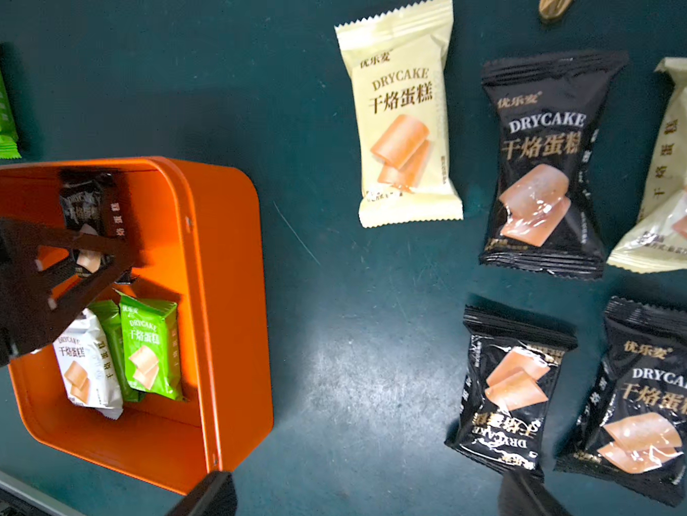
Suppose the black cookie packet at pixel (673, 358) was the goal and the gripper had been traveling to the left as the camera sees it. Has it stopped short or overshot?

overshot

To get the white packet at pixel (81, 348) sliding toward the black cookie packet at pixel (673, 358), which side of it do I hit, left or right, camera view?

left

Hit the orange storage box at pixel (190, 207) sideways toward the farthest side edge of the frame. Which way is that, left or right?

right

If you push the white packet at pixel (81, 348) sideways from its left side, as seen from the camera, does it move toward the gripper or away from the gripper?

toward the gripper

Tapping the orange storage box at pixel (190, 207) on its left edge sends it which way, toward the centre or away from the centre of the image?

toward the centre

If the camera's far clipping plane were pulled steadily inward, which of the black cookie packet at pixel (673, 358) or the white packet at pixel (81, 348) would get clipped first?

the white packet

